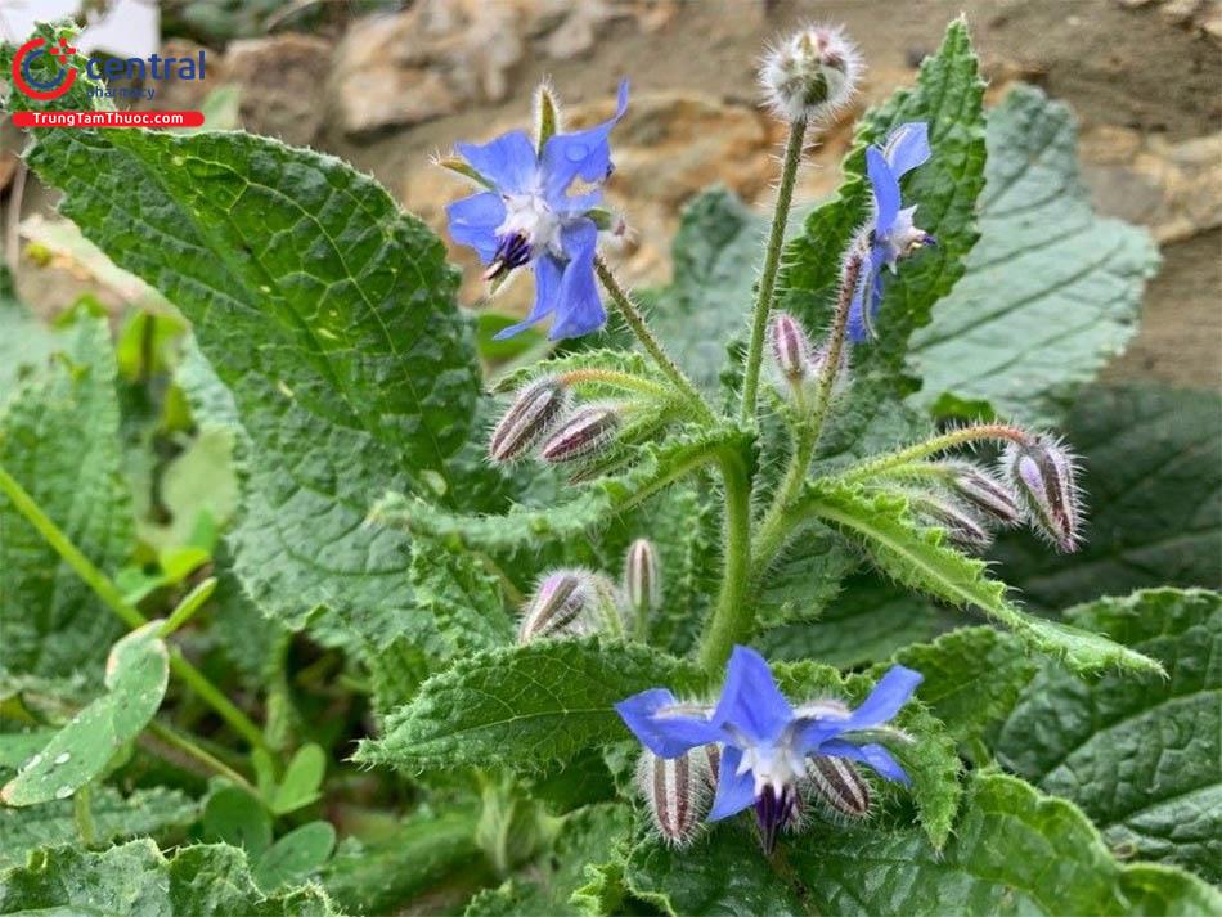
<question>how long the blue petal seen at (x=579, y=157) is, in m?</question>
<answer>0.012m</answer>
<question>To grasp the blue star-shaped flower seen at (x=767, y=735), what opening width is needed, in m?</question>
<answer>0.021m</answer>
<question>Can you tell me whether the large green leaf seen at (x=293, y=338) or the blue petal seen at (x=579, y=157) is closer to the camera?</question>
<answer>the blue petal</answer>
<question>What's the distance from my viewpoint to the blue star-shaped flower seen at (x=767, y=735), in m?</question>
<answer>0.158m</answer>
